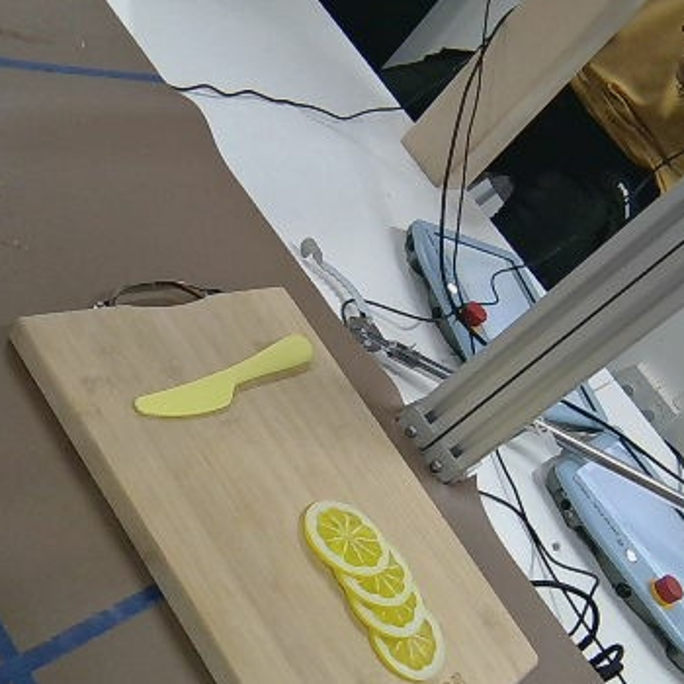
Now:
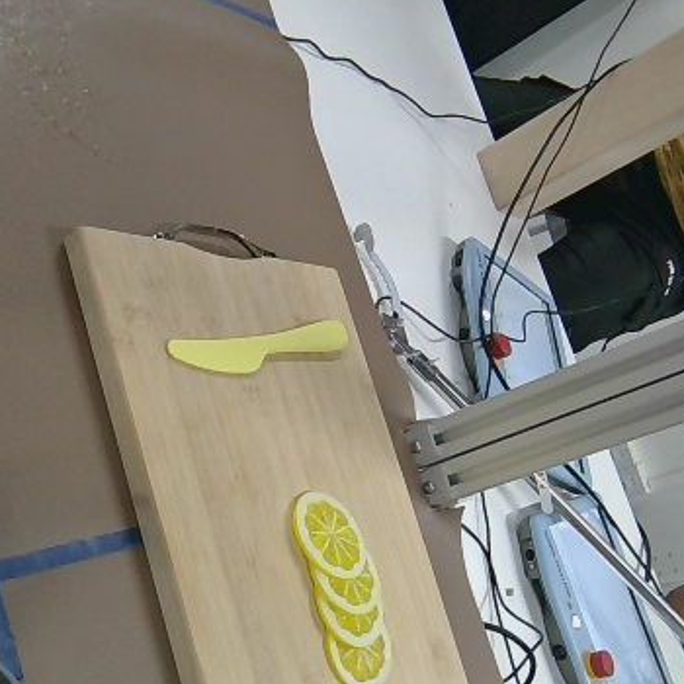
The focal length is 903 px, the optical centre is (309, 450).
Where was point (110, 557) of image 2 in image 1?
[135, 620]
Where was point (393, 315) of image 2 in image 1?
[361, 315]
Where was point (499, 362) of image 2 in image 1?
[478, 329]
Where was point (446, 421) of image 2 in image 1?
[433, 396]
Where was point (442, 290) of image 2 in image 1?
[404, 278]
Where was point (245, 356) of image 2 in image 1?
[214, 393]
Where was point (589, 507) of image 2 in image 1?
[611, 442]
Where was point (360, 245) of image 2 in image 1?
[308, 259]
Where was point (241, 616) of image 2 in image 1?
[279, 639]
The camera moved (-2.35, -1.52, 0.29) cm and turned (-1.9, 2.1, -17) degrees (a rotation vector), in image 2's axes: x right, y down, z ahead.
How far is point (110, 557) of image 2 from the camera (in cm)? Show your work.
Same point in image 1: (135, 620)
Lens distortion: small
Without the rotation = (135, 620) rotated by (1.9, -2.1, 17) degrees = (64, 528)
Disparity in x = 64 - 110 = -46 px
Pixels from centre = 64 - 309 = -245 px
Depth = (focal length * move right - pixels from centre * move ahead) / disparity = (903 * (-2.35) - (-245) * 0.29) / (-46) = (-2122.05 - (-71.05)) / (-46) = -2051 / (-46) = 44.6 cm
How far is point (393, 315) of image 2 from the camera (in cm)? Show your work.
Same point in image 1: (361, 315)
Lens distortion: small
Without the rotation = (361, 315) rotated by (1.9, -2.1, 17) degrees = (370, 301)
Disparity in x = 370 - 393 = -23 px
Pixels from centre = 370 - 309 = 61 px
Depth = (focal length * move right - pixels from centre * move ahead) / disparity = (903 * (-2.35) - 61 * 0.29) / (-23) = (-2122.05 - 17.69) / (-23) = -2139.74 / (-23) = 93.0 cm
